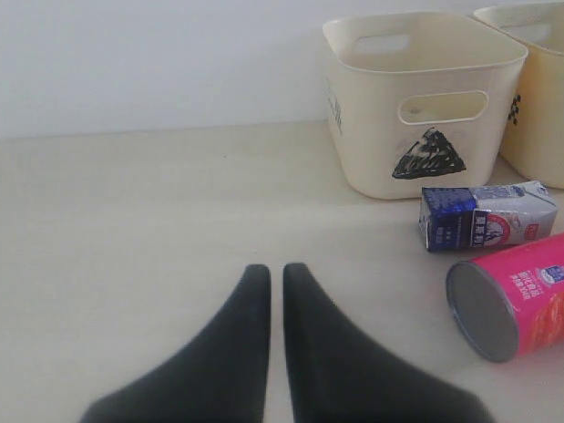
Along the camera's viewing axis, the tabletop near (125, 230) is 47.2 centimetres out.
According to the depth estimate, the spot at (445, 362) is 31.9 centimetres from the camera.
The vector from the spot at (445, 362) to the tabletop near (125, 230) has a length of 32.7 centimetres.
